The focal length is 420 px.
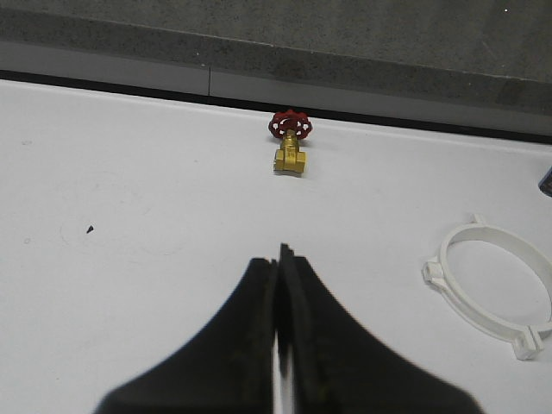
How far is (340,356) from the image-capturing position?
0.232ft

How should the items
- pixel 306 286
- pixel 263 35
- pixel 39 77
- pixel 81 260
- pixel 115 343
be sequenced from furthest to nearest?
pixel 39 77, pixel 263 35, pixel 81 260, pixel 115 343, pixel 306 286

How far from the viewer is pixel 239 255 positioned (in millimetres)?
398

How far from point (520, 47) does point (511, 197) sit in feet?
0.768

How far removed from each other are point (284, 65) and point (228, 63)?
0.226 ft

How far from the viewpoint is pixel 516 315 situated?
0.391 m

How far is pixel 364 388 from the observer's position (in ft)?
0.201

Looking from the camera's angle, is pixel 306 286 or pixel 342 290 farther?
pixel 342 290

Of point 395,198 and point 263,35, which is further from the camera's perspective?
point 263,35

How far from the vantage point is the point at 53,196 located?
0.419 metres

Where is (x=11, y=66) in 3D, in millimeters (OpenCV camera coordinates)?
(-339, -155, 545)

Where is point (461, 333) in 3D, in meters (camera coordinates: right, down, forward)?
(0.160, 0.126, 0.371)

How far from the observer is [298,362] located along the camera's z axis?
0.075 meters

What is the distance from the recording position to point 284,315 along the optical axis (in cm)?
10.8

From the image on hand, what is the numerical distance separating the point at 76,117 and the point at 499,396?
1.689 ft

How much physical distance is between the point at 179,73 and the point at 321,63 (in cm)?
18.0

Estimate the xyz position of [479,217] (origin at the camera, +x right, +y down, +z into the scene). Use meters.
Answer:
(0.215, 0.032, 0.453)

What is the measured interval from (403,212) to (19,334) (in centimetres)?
37.5

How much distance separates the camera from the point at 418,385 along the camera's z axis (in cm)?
6.3

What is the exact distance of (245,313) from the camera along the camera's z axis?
0.295 ft

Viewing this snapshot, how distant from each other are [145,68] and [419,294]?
41.5 centimetres

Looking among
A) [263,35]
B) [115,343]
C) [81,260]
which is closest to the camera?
[115,343]

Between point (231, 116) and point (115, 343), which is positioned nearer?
point (115, 343)
